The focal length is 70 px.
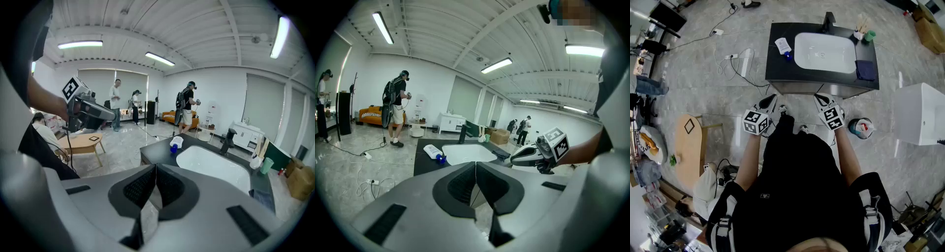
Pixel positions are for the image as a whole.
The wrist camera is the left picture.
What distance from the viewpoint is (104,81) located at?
8.578ft

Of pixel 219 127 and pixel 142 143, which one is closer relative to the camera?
pixel 142 143

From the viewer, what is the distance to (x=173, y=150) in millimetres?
425

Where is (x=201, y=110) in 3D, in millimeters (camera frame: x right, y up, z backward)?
(1894, 719, -2804)

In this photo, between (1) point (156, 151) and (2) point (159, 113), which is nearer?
(1) point (156, 151)

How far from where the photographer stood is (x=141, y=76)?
3.489 meters

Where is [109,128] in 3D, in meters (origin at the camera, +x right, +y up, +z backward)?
(-1.888, -0.045, -2.702)

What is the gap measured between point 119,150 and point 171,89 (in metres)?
3.953

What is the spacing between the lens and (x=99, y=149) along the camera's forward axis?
1440mm

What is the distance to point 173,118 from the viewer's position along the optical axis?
3439 millimetres

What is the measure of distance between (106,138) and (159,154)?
2.146m

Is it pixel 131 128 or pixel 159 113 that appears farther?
pixel 159 113

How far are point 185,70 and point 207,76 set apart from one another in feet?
3.691

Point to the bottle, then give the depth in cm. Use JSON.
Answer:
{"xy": [175, 143], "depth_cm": 46.5}

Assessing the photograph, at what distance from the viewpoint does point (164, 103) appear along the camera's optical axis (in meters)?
4.522

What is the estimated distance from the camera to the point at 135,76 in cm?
333.0

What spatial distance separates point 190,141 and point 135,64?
4290 millimetres

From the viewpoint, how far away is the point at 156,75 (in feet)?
12.695
